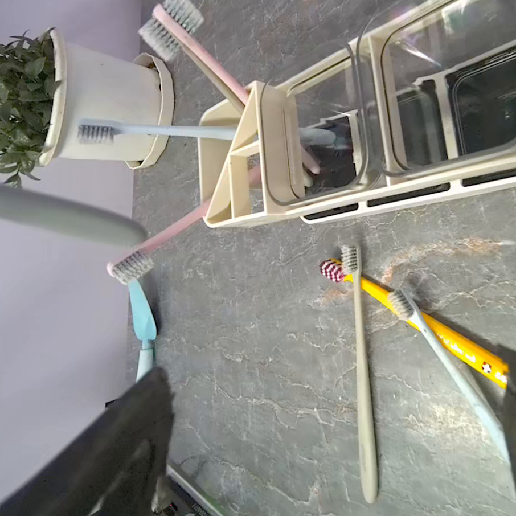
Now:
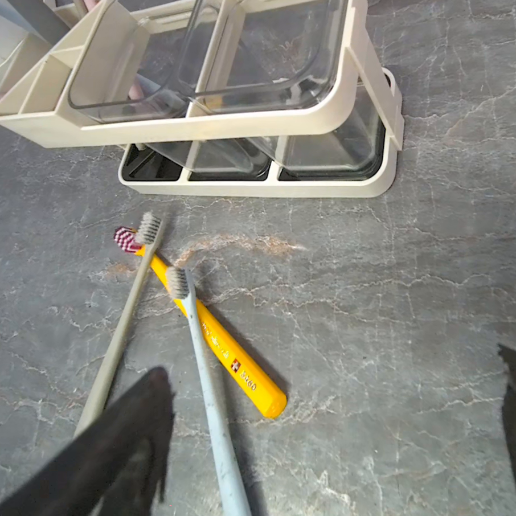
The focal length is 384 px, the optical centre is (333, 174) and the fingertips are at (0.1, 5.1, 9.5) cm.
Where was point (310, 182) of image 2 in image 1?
[501, 181]
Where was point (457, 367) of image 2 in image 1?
out of view
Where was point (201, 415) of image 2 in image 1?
[467, 409]
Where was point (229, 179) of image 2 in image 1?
[410, 197]
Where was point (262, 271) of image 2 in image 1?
[475, 273]
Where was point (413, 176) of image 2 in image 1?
out of view
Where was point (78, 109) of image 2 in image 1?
[285, 205]
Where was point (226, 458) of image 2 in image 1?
[506, 444]
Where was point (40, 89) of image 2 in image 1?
[238, 189]
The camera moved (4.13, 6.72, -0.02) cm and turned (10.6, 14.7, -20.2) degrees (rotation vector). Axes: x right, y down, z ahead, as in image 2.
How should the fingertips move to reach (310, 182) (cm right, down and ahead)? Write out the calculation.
In image 1: (501, 181)
Lens distortion: small
With the camera's turn undone = (501, 181) rotated by (-10.6, -14.7, 20.2) degrees = (374, 288)
Shift in y = 288 - 182 = 106 px
Pixels from centre = 288 - 174 = 114 px
Depth = (focal length · move down - pixels from centre · move ahead) / shift = (384 · 6.72 - 114 · (-0.02)) / 106 = (2580.48 - (-2.28)) / 106 = 2582.76 / 106 = 24.4 cm
Right of the camera = (x - centre x) · depth / focal length = (310 - 333) · 24.4 / 384 = -1.5 cm
Down from the camera = (y - centre y) · depth / focal length = (182 - 174) · 24.4 / 384 = 0.5 cm
Offset = (right, down, depth) - fingertips = (-1.5, 0.5, 24.4) - (0.1, 5.1, 9.5) = (-1.6, -4.6, 14.9) cm
Would closing now pinch that exact spot? no
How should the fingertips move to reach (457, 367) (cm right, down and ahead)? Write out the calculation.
In image 1: out of view, so can't triangulate
Depth by eye ≈ 19.3 cm
Right of the camera ≈ 6.2 cm
Down from the camera ≈ 9.1 cm
Offset = (right, down, depth) - fingertips = (6.2, 9.1, 19.3) - (0.1, 5.1, 9.5) = (6.1, 4.0, 9.8) cm
Would closing now pinch that exact spot? no
